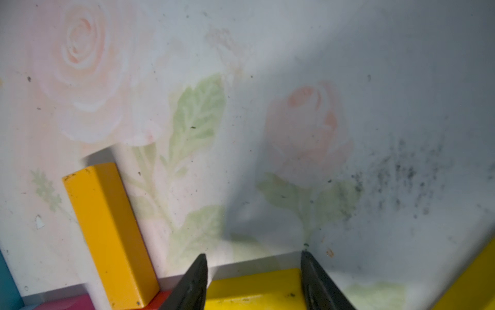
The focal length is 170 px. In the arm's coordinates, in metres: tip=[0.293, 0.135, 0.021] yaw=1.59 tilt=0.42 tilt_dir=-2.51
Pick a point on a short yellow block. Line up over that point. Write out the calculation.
Short yellow block: pixel (254, 286)
Where the gripper would land: (259, 248)
Gap right in the picture: about -0.001 m
Gap up in the picture: about -0.016 m
Picture right, in the arm's axes = (cos(yaw), sin(yaw)) = (cos(1.59), sin(1.59)) = (-0.019, 1.000)
Picture up, in the arm's axes = (-sin(yaw), cos(yaw)) = (-1.000, -0.019)
Move = gap right * picture right + gap up * picture up = -0.001 * (-0.019, 1.000) + (-0.016) * (-1.000, -0.019) = (0.016, -0.001) m
Goal = tip + move = (0.293, 0.135) + (0.016, -0.001) = (0.309, 0.134) m
Distance to move = sqrt(0.016^2 + (-0.001)^2) = 0.016 m
Lined up already (within 0.02 m)? 0.016 < 0.02, so yes
